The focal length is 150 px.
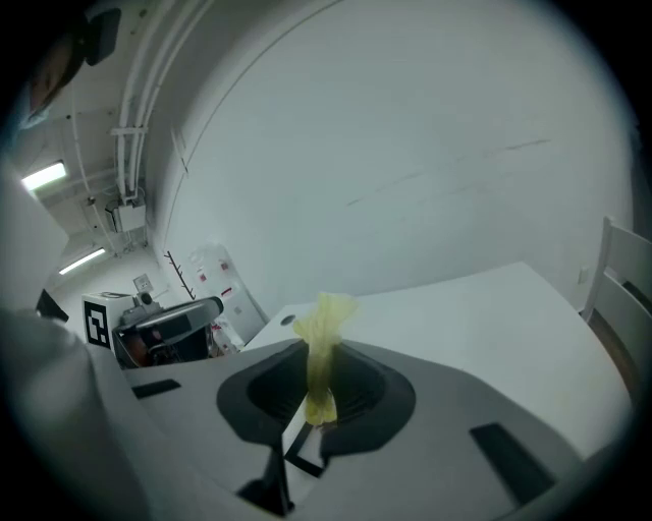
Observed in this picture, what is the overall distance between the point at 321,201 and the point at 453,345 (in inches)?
28.01

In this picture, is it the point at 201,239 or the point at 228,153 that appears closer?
the point at 228,153

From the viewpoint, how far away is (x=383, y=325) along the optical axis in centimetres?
35.1

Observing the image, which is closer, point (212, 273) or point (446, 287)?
point (446, 287)

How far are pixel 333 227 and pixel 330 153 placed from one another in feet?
1.132

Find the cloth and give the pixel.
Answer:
(323,341)

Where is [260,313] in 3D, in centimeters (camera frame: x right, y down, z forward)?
(-59.1, 50.2, 134.9)

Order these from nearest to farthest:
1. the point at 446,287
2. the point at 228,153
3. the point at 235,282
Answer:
the point at 446,287, the point at 228,153, the point at 235,282

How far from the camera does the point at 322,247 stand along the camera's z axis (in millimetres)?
809

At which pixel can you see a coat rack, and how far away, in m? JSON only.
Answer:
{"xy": [179, 272], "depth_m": 1.758}

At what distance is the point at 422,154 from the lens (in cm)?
46.0

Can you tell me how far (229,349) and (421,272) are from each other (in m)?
2.196

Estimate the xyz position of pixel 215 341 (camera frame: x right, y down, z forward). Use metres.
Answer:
(-1.465, 1.102, 1.704)

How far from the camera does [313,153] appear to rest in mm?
633

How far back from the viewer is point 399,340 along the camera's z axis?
0.943ft

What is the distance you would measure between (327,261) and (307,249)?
0.434 ft

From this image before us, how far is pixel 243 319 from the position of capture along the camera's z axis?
1.215 m

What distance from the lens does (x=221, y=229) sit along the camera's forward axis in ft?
3.712

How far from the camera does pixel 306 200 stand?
2.439 ft
